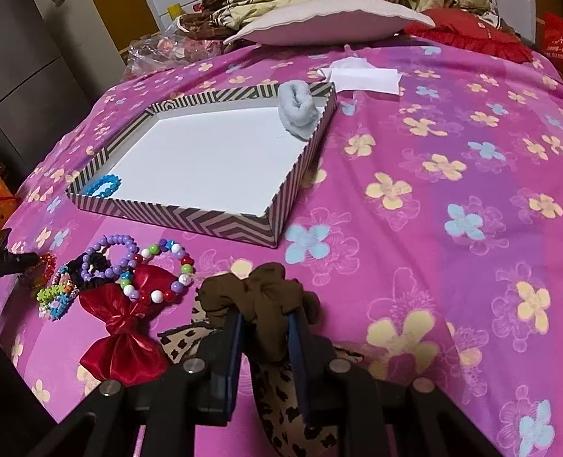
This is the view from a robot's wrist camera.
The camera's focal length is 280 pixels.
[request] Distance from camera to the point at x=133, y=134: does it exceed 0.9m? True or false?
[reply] false
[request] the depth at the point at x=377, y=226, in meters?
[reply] ~0.192m
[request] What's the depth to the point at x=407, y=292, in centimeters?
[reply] ~15.3cm
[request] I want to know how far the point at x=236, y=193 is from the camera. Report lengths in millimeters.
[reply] ~261mm
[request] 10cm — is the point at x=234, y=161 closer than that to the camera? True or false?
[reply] false
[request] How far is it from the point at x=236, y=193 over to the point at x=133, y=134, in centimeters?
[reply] ~28.4cm
